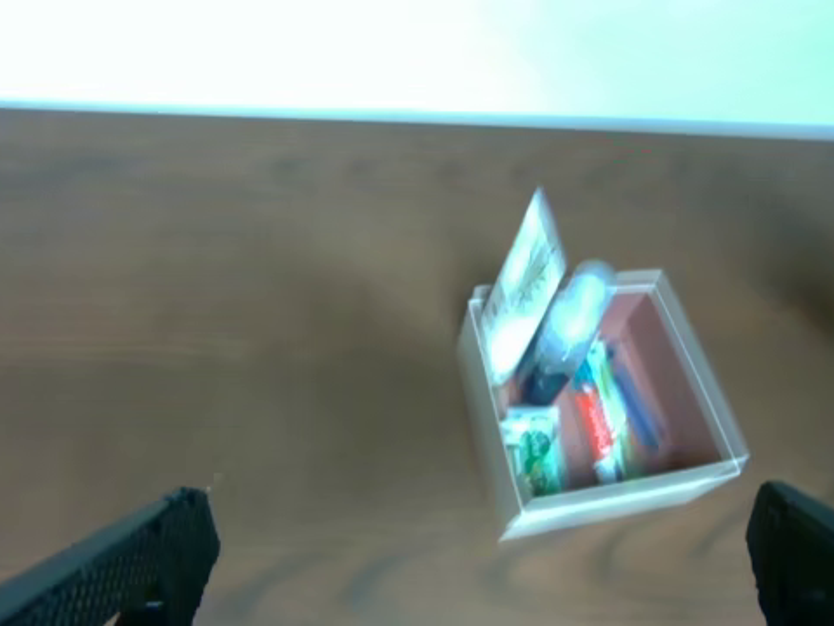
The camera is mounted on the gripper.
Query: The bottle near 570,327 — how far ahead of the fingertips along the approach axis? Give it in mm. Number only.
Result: 334
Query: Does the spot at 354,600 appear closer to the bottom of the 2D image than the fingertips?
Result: yes
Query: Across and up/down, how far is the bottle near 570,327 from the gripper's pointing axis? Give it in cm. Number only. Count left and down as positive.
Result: [-8.3, 13.8]
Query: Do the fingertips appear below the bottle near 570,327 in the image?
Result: yes
